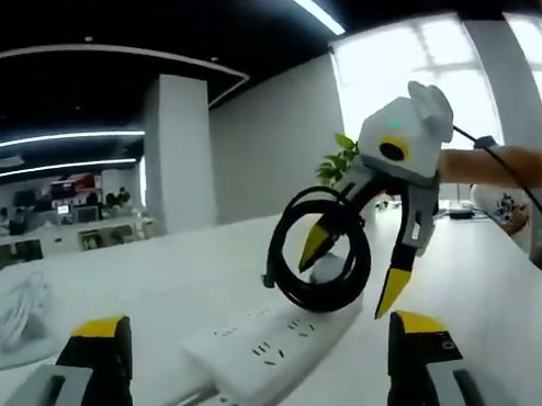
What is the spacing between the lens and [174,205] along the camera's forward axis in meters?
2.836

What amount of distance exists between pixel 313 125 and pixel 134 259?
8.271ft

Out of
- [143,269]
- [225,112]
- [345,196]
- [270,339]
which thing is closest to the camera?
[270,339]

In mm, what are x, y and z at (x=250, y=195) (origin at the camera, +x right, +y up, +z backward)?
(-302, 106, -3476)

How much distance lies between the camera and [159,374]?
0.149m

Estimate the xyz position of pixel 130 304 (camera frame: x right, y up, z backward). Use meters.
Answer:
(-0.219, -0.159, -0.292)

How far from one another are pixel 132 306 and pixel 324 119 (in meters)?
2.672

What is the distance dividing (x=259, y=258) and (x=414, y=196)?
40.5 cm

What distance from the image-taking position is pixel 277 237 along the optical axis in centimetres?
21.5

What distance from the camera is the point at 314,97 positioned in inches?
102.21

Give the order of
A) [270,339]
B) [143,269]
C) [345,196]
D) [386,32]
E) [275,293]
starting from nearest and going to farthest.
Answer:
1. [270,339]
2. [345,196]
3. [275,293]
4. [143,269]
5. [386,32]

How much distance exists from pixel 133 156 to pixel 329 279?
18.771 feet

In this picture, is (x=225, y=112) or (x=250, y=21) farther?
(x=225, y=112)

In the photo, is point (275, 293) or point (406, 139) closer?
point (406, 139)

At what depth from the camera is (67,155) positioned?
3549 millimetres

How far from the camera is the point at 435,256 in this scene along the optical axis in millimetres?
380

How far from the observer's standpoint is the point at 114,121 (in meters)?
3.619

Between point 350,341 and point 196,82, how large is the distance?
3586 millimetres

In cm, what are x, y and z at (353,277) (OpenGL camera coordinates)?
(7.0, -6.1, -18.0)

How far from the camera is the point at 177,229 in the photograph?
9.356 feet

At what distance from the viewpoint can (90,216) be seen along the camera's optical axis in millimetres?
2028

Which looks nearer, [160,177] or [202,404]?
[202,404]

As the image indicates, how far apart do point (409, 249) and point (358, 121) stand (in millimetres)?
2459
